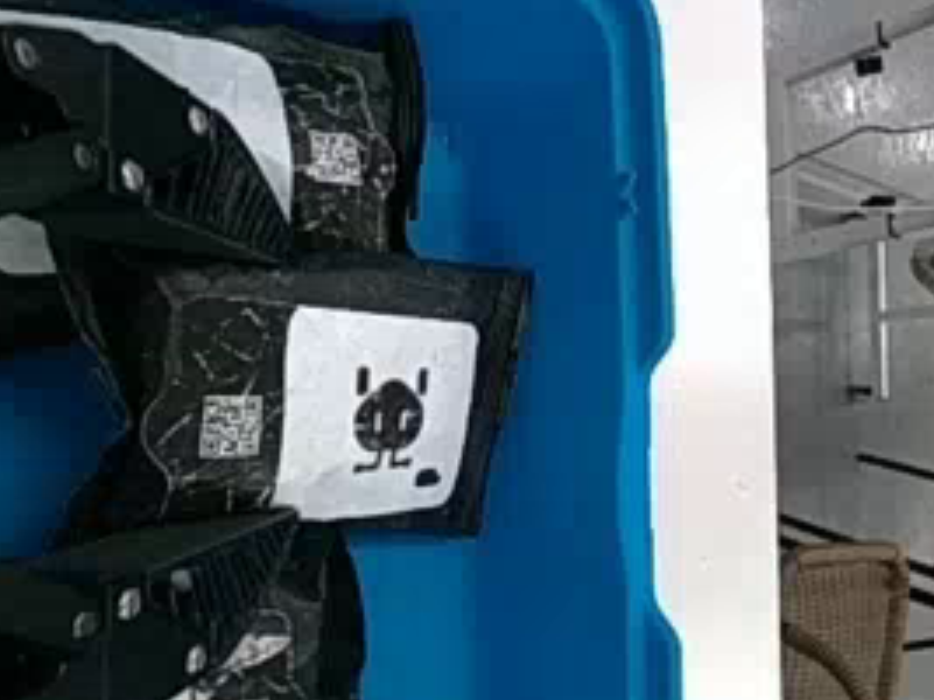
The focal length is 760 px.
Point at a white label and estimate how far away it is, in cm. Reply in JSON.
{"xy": [379, 369], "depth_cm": 20.1}
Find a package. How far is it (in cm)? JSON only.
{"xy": [313, 379], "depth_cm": 18.7}
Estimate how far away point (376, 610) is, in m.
0.24
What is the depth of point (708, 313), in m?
0.38
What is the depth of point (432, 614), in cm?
25.7
